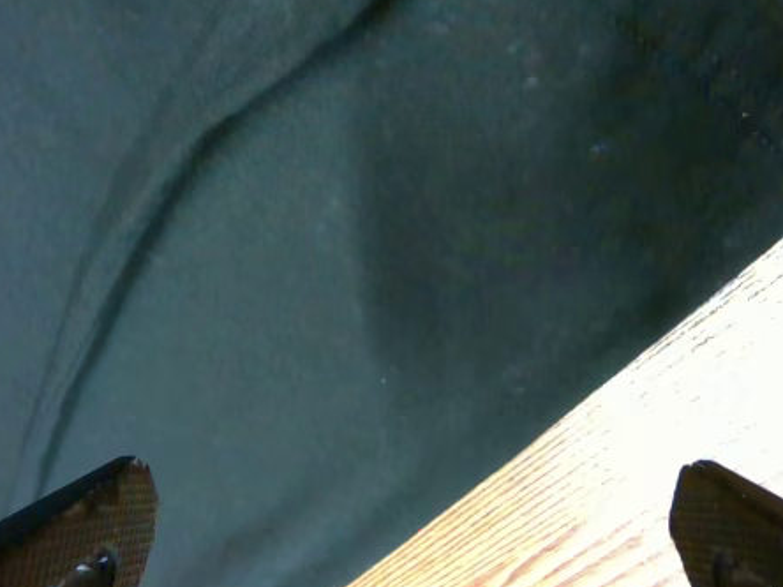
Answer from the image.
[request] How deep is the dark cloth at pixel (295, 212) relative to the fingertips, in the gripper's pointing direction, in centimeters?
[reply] 9.2 centimeters
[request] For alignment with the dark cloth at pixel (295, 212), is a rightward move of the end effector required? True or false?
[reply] False
